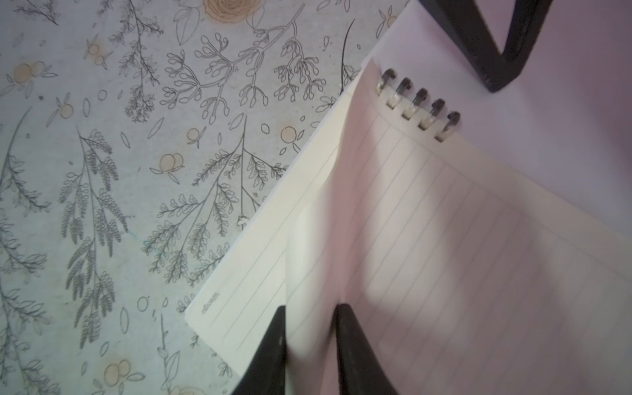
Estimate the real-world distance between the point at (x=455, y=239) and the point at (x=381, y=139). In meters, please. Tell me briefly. Roughly 0.058 meters in a straight line.
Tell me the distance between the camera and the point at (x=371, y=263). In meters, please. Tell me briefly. It's roughly 0.108 meters from the lens.
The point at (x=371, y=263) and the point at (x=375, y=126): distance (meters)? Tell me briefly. Somewhere around 0.067 meters.
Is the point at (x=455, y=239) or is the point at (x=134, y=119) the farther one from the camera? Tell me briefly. The farther one is the point at (x=134, y=119).
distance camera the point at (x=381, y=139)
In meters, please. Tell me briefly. Around 0.118 meters.
